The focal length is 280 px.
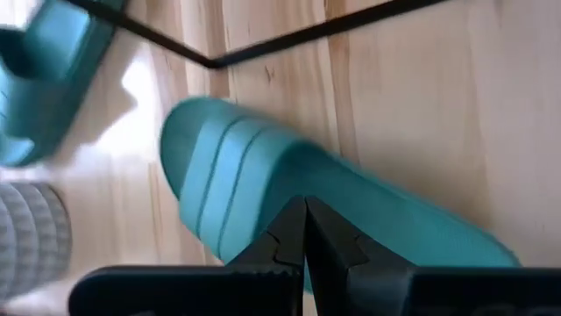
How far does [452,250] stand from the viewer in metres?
0.16

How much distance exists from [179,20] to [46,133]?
194 mm

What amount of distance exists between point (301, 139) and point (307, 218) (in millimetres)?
83

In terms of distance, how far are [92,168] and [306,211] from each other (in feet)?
1.00

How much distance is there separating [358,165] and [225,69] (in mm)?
137

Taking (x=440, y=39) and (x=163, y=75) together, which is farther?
(x=163, y=75)

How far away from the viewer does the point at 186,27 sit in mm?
259

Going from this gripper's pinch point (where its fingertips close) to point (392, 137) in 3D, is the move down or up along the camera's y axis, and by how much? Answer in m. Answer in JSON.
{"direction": "up", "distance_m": 0.035}

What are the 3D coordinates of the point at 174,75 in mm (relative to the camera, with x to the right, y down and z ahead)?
(-100, -79, 264)

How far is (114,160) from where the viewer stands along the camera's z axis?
29.4 cm

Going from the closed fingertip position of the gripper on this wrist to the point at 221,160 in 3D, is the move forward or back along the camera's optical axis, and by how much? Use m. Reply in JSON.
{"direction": "forward", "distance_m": 0.068}

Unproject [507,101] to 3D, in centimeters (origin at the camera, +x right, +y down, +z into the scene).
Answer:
(13.7, -3.6, 17.0)

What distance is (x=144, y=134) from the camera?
278 mm

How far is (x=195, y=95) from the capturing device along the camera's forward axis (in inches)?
10.03

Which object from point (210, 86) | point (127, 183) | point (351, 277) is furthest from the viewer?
point (127, 183)

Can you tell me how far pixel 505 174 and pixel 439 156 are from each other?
0.123 feet

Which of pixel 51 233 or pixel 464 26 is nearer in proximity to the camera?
pixel 464 26

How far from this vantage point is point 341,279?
62mm

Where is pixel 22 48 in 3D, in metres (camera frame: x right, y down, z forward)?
(-0.280, -0.120, 0.302)

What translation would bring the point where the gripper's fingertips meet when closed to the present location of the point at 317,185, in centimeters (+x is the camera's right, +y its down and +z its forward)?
(1.4, -0.2, 8.4)

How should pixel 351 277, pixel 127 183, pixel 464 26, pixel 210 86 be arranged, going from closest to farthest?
pixel 351 277, pixel 464 26, pixel 210 86, pixel 127 183

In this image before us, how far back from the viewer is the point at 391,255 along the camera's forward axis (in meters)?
0.06

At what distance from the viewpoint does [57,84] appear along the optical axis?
27.9 centimetres

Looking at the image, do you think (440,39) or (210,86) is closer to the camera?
(440,39)

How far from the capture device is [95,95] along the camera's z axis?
304 millimetres

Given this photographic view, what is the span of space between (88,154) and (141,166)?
81 millimetres

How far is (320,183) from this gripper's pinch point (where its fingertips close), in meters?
0.09
